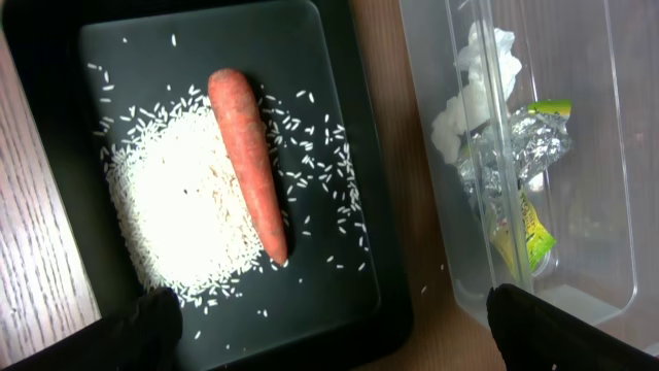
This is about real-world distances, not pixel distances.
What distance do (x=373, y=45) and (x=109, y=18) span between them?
18.1 cm

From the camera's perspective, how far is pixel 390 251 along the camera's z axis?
0.824 feet

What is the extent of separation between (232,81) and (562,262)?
0.325 meters

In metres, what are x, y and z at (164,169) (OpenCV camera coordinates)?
(-0.115, -0.012, 0.228)

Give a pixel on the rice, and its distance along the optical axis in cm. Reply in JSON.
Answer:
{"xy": [176, 215], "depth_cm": 23.2}

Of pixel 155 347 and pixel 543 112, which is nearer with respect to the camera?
pixel 155 347

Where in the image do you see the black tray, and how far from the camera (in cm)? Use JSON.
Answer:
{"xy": [308, 41], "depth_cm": 24.5}

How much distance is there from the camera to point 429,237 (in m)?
0.282

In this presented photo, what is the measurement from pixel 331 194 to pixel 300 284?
0.074 m

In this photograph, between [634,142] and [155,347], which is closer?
[155,347]

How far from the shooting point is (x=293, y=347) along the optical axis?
0.256 m

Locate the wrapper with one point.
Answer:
[515, 144]

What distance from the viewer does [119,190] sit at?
222 mm

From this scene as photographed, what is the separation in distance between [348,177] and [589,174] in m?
0.197

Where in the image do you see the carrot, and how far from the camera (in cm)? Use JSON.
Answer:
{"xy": [247, 155], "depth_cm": 21.8}

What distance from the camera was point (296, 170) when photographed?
0.819ft

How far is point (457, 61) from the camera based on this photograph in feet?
0.661

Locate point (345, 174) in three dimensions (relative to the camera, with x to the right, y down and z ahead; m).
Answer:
(0.010, -0.009, 0.259)

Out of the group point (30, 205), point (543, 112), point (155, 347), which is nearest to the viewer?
point (155, 347)

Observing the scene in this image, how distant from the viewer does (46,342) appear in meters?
0.221

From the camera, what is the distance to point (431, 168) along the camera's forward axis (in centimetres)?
27.4
